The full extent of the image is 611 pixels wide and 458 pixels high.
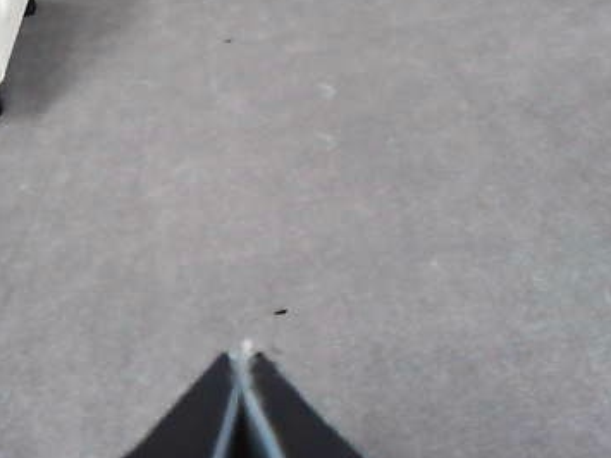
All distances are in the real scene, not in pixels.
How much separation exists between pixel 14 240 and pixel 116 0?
0.868 feet

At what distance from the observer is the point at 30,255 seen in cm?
32.1

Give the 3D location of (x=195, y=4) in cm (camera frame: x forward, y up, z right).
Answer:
(53.1, 15.5, -7.6)

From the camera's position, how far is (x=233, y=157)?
379 mm

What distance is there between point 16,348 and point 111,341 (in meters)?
0.035

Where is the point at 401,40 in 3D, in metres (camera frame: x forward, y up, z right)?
(0.479, 0.115, 0.058)

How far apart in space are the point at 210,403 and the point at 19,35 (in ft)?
1.479

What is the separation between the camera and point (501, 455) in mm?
248

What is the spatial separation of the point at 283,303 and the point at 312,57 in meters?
0.210

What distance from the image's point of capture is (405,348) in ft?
0.925

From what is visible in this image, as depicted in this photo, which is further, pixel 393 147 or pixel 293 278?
pixel 393 147

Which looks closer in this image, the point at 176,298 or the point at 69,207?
the point at 176,298

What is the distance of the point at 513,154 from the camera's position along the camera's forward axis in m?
0.378

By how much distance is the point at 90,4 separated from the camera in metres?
0.534

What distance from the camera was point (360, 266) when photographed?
316 mm

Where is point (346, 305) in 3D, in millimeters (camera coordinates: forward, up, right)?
(299, -29, 16)

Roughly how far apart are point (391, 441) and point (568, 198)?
15.5 centimetres

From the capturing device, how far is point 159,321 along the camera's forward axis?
29.2 centimetres

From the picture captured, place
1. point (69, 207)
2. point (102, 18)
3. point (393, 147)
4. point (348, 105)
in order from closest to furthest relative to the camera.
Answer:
point (69, 207) < point (393, 147) < point (348, 105) < point (102, 18)

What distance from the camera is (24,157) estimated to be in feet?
1.247

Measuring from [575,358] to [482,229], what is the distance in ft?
0.241

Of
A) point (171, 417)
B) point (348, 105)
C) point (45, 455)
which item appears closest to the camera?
point (171, 417)

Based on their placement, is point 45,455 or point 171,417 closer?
point 171,417
